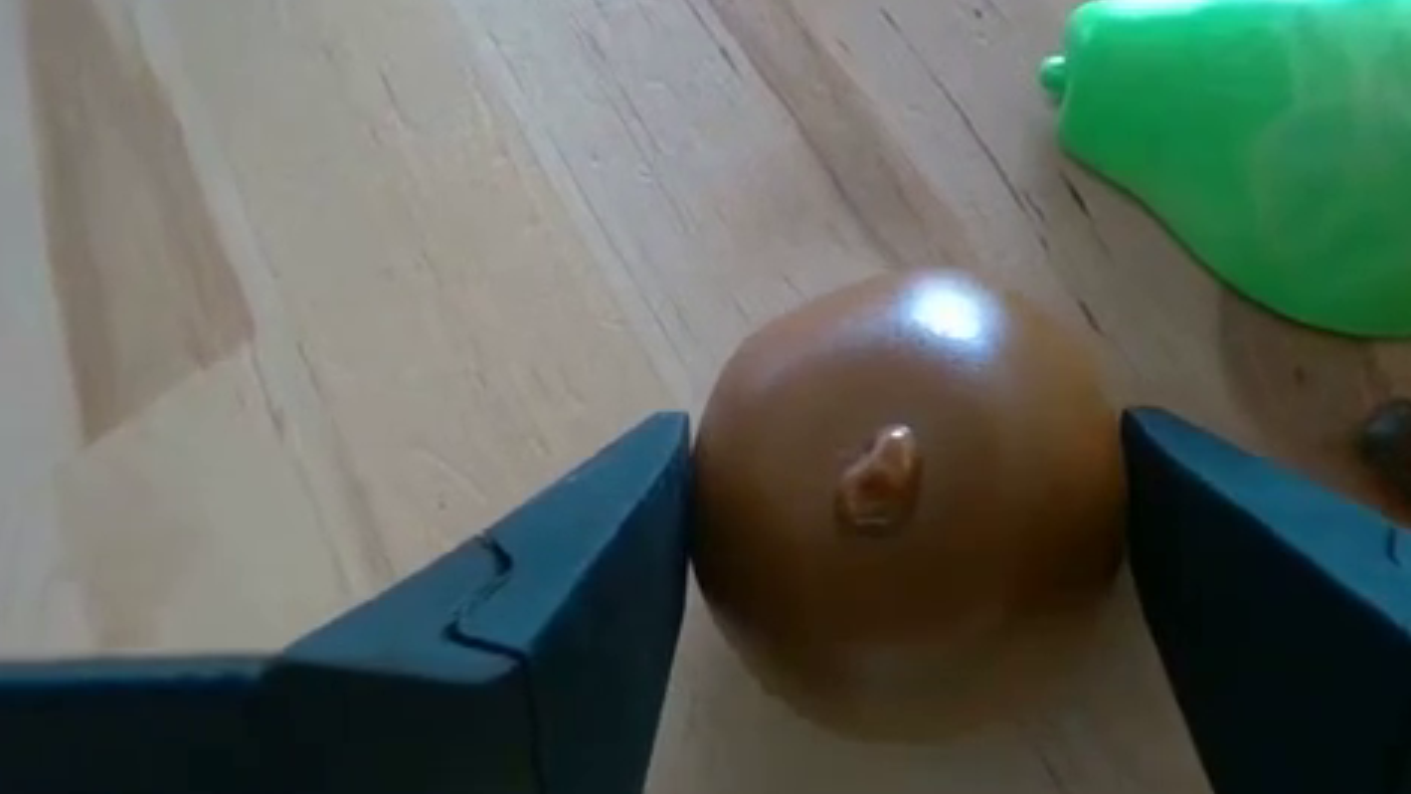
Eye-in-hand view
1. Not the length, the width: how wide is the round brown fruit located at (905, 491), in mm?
41 mm.
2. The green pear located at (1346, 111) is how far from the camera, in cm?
10.0 cm.
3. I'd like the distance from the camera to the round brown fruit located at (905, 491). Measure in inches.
3.3 in.
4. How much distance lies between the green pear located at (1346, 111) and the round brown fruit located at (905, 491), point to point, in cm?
6.1 cm.
